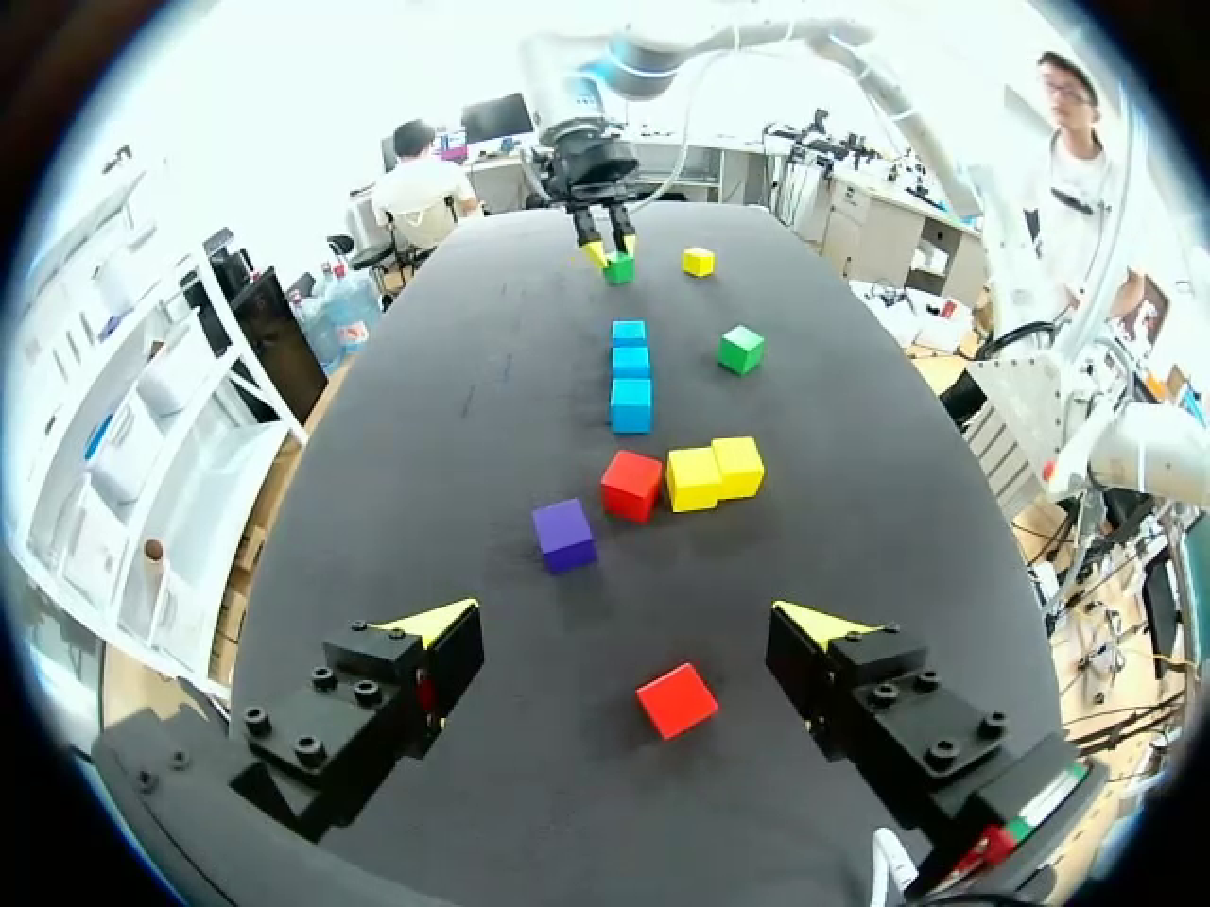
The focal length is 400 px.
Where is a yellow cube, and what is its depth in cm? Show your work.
Position in the image: (694, 482)
Endpoints: (691, 448), (696, 508)
Size in the image = sqrt((696 - 691)^2 + (508 - 448)^2) = 60 px
Real size: about 4.0 cm
Depth = focal length * real size / size in the image = 400 * 4.0 / 60 = 26.7 cm
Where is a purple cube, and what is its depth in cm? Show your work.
Position in the image: (560, 524)
Endpoints: (554, 505), (574, 566)
Size in the image = sqrt((574 - 554)^2 + (566 - 505)^2) = 64 px
Real size: about 3.9 cm
Depth = focal length * real size / size in the image = 400 * 3.9 / 64 = 24.4 cm
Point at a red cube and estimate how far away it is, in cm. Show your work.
Position in the image: (632, 477)
Endpoints: (621, 515), (639, 455)
Size in the image = sqrt((639 - 621)^2 + (515 - 455)^2) = 63 px
Real size: about 4.1 cm
Depth = focal length * real size / size in the image = 400 * 4.1 / 63 = 26.0 cm
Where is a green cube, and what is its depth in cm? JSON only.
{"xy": [742, 348], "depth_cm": 33.6}
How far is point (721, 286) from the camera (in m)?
0.473
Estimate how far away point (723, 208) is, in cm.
71.0
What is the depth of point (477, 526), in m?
0.263
